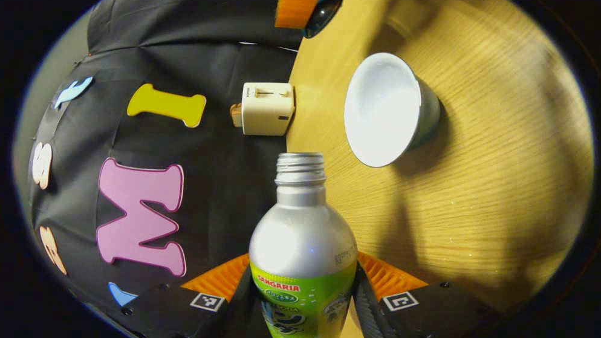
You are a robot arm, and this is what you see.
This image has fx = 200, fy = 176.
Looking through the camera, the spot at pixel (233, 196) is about 524 millimetres away.
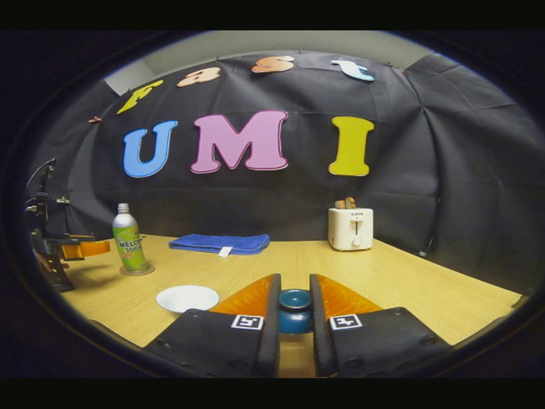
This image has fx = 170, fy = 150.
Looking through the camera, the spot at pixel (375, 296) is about 190 millimetres away.
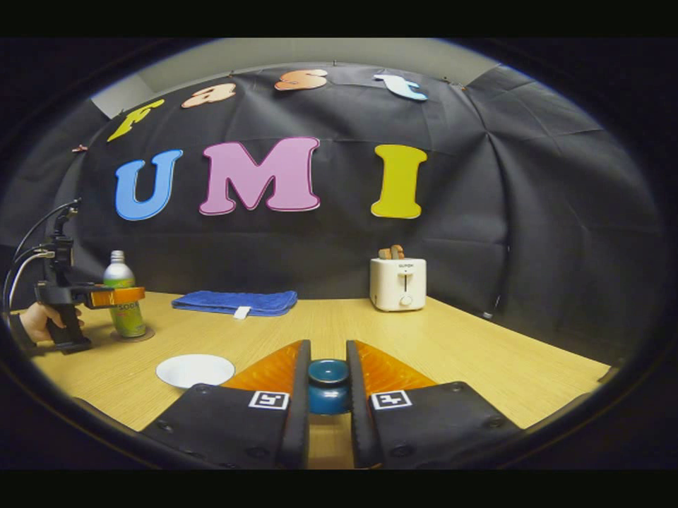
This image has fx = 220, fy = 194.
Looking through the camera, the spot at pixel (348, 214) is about 598 millimetres away.
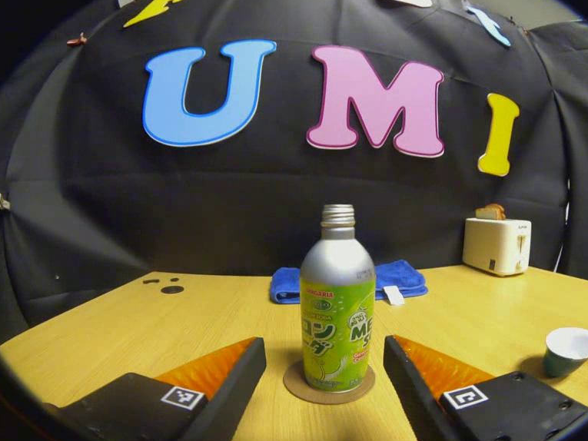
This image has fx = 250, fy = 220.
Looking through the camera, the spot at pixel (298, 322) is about 346 millimetres away.
